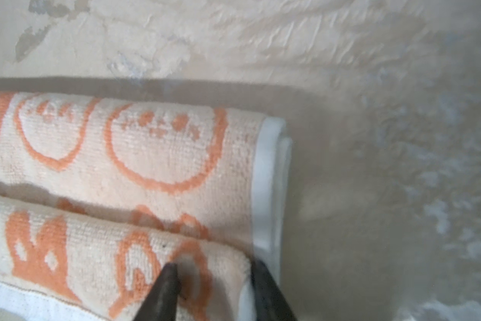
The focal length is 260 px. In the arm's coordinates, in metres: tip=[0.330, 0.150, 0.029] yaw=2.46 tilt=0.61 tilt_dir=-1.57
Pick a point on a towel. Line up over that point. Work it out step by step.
Towel: pixel (85, 265)
Where the gripper would land: (211, 281)
Error right in the image ~ -0.051 m
Error up in the image ~ 0.001 m
Image right, in the arm's axes = (cos(yaw), sin(yaw)) = (cos(2.46), sin(2.46)) = (-0.777, 0.630)
Image up, in the arm's axes = (-sin(yaw), cos(yaw)) = (-0.630, -0.777)
Move = error right * image right + error up * image up = -0.051 * (-0.777, 0.630) + 0.001 * (-0.630, -0.777) = (0.039, -0.033) m
Target = tip + move = (0.330, 0.150) + (0.039, -0.033) = (0.369, 0.117) m
Length of the move = sqrt(0.039**2 + (-0.033)**2) = 0.051 m
Lined up before moving (within 0.02 m)? 0.051 >= 0.02, so no
